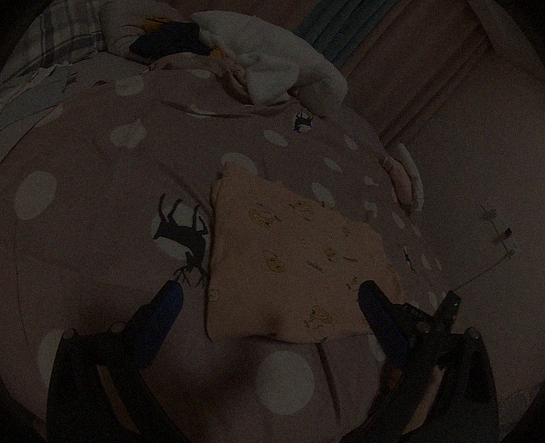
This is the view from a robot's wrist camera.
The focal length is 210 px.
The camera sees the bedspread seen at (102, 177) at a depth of 0.174 m.
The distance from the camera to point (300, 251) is 0.257 m.
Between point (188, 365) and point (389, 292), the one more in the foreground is point (188, 365).
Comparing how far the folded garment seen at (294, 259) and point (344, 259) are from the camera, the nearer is the folded garment seen at (294, 259).
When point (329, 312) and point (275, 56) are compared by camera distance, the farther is point (275, 56).
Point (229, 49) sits 0.444 m from the camera.
